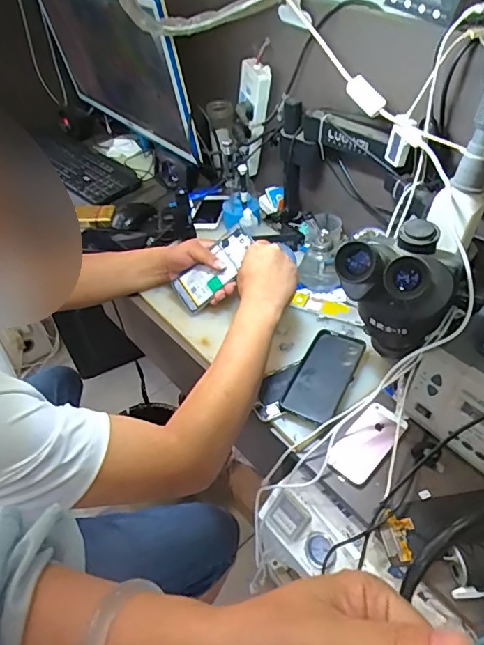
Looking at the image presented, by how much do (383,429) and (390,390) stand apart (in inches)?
3.18

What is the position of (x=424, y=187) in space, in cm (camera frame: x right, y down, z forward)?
(27.3, -20.3, 73.6)

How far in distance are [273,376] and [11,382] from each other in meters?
0.365

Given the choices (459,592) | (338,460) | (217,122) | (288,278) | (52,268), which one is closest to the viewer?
(459,592)

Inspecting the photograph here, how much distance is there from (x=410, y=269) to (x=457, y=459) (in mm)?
316

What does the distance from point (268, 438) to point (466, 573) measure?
41.7cm

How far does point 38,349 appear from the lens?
1.742 metres

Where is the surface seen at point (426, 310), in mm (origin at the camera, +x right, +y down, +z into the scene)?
(193, -13, 516)

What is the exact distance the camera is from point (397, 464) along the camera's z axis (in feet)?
2.123

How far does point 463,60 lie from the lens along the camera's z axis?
63.4cm

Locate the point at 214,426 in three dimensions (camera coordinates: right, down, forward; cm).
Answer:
(-3.4, 12.7, 60.1)

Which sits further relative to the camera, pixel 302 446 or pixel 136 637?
pixel 302 446

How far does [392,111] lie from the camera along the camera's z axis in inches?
27.21

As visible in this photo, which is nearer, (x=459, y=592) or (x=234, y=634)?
(x=234, y=634)

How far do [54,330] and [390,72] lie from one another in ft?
4.492

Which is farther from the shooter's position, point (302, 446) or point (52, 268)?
point (52, 268)

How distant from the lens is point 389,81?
28.65 inches

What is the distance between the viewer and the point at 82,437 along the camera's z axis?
21.07 inches

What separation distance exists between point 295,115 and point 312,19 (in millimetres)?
146

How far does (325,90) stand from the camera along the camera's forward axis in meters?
0.835

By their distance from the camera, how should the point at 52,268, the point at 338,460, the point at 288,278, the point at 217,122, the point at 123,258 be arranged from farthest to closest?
the point at 217,122 → the point at 123,258 → the point at 52,268 → the point at 288,278 → the point at 338,460

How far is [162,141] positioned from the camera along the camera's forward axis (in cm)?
117.5

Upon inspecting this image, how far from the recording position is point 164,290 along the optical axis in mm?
898
